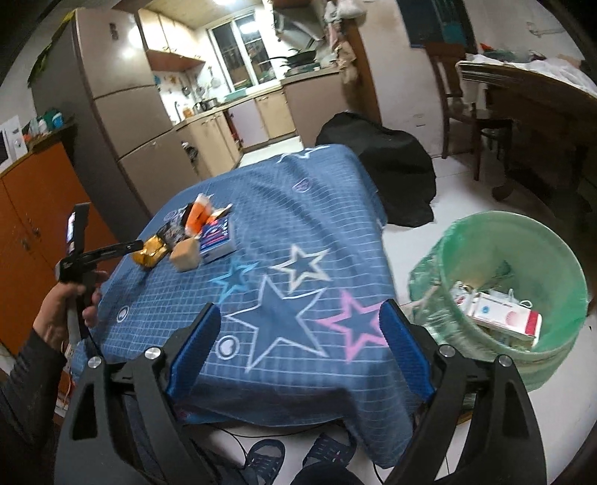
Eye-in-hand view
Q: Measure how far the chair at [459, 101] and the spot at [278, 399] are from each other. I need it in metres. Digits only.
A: 1.91
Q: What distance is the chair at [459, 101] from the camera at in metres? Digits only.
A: 1.10
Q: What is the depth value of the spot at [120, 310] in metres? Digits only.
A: 0.30
